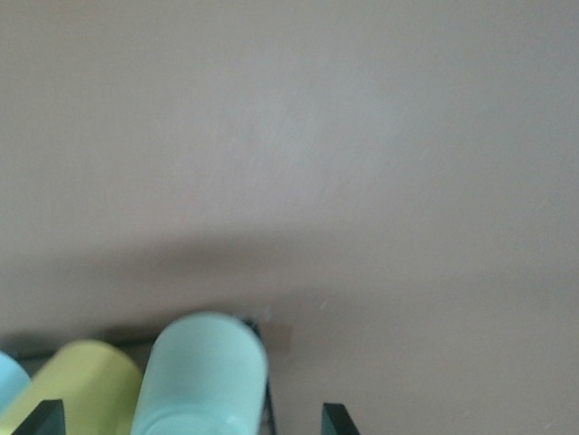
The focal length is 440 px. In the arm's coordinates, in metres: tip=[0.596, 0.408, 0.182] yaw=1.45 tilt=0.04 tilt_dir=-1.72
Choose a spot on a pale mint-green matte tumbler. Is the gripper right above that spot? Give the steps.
Pale mint-green matte tumbler: pixel (198, 406)
Where the gripper would land: (209, 355)
Error right in the image ≈ -0.003 m
Error up in the image ≈ -0.014 m
Image right, in the arm's axes = (cos(yaw), sin(yaw)) = (cos(1.45), sin(1.45)) = (0.121, 0.993)
Image up, in the arm's axes = (-sin(yaw), cos(yaw)) = (-0.993, 0.121)
Move = error right × image right + error up × image up = -0.003 × (0.121, 0.993) + (-0.014) × (-0.993, 0.121) = (0.014, -0.005) m
New position = tip + move = (0.596, 0.408) + (0.014, -0.005) = (0.610, 0.403) m
Length of the move = √(0.014² + (-0.005)²) = 0.015 m
Lined up (within 0.02 m)? 0.015 < 0.02, so yes
